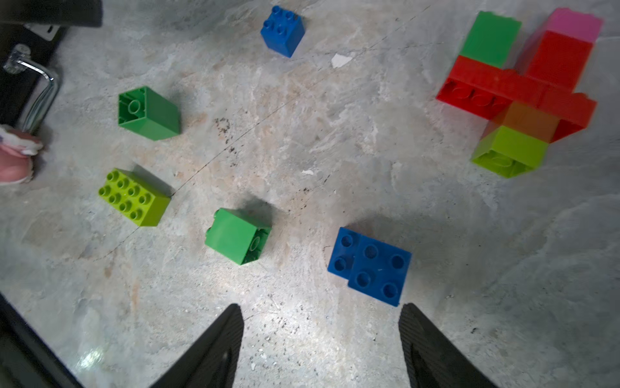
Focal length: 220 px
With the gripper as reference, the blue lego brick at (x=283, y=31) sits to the left.
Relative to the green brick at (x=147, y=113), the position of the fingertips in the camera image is lower.
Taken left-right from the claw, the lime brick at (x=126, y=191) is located 0.195 meters left.
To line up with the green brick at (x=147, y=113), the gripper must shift left.
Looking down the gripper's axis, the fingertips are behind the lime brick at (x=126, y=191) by 0.133 meters.
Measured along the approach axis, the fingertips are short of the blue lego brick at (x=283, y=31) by 0.197 meters.
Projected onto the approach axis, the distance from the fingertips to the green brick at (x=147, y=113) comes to 0.153 meters.
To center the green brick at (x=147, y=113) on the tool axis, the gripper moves 0.163 meters left and 0.057 meters up.
